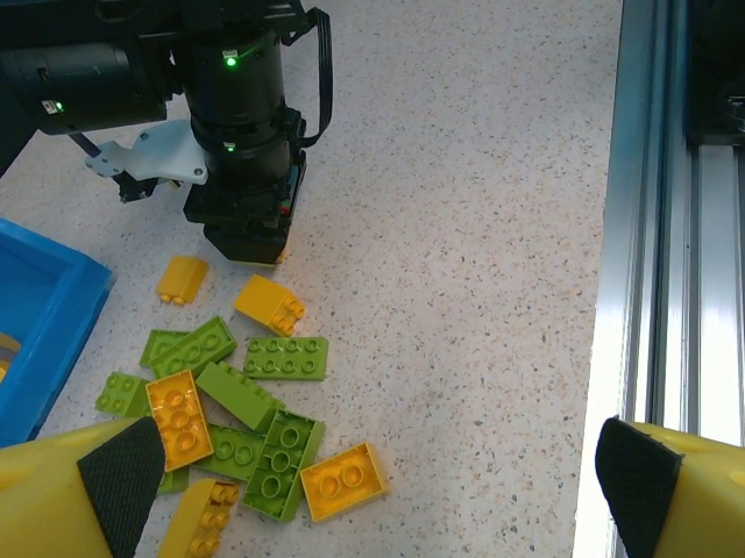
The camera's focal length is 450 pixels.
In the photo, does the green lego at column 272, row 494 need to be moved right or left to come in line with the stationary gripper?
right
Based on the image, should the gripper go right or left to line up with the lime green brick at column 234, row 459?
left
